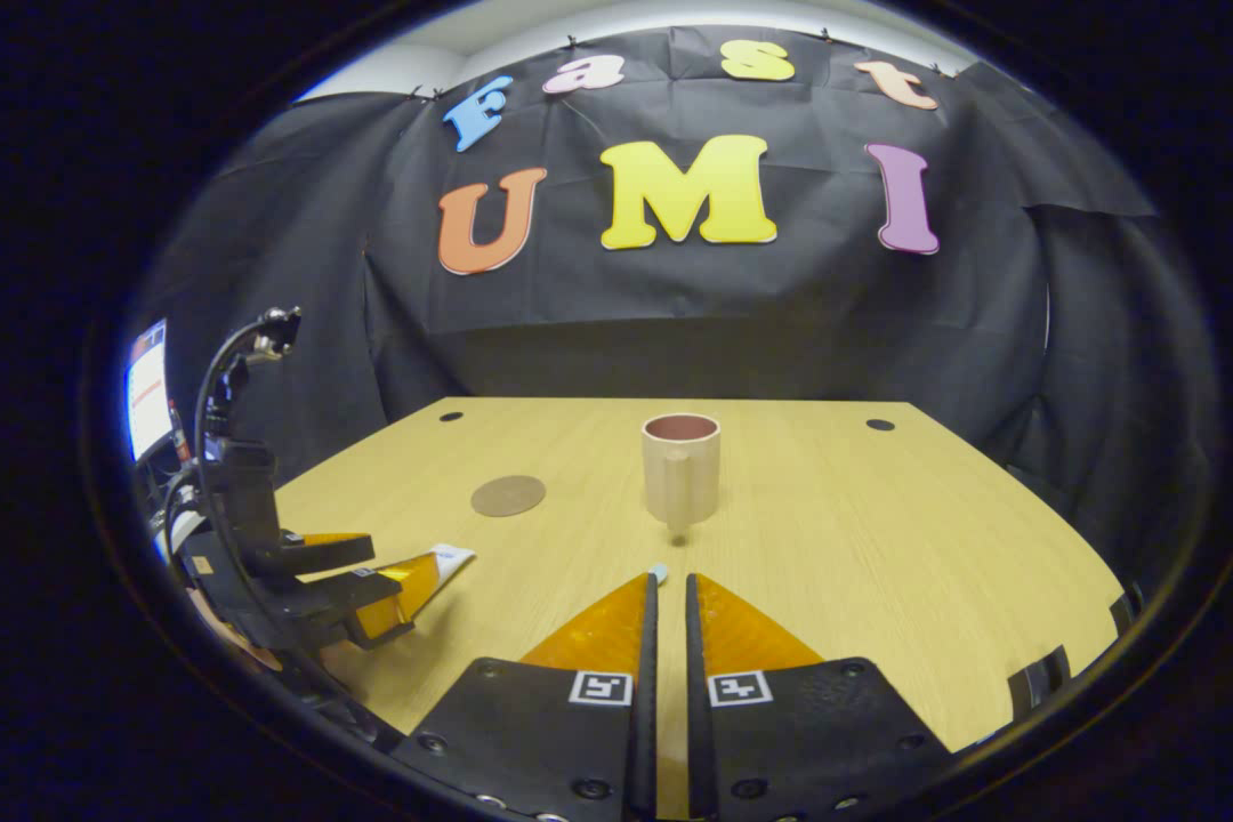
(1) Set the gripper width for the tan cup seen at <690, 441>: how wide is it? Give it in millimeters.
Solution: 64
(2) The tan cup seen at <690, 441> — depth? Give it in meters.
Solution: 0.29
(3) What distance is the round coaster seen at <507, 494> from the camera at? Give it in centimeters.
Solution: 38
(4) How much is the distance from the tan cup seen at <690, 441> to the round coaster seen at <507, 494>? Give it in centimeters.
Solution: 23
